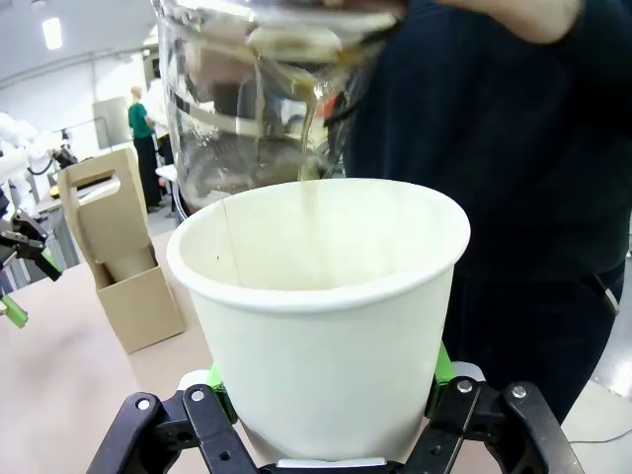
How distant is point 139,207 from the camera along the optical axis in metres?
0.433

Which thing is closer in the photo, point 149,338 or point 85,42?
point 149,338

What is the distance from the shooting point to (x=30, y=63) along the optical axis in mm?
3593

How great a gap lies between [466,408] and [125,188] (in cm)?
44.4

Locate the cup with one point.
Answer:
(322, 312)

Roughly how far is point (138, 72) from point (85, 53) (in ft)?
3.533

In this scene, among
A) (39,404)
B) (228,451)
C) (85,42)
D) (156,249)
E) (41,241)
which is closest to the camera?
(228,451)

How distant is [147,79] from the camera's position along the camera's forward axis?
210.81 inches

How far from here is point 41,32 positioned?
274.7cm

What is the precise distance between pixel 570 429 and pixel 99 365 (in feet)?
4.726

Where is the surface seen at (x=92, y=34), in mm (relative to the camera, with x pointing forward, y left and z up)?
(3597, 3018, 2840)

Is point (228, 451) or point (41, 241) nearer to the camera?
point (228, 451)

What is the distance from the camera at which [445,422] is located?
3.23 inches

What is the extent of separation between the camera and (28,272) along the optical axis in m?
1.695

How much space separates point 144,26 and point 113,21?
2.402 feet

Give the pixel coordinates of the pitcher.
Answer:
(263,88)

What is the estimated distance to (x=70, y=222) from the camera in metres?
0.350

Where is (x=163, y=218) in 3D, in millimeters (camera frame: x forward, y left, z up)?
(3691, 1658, 278)

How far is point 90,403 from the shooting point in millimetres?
304
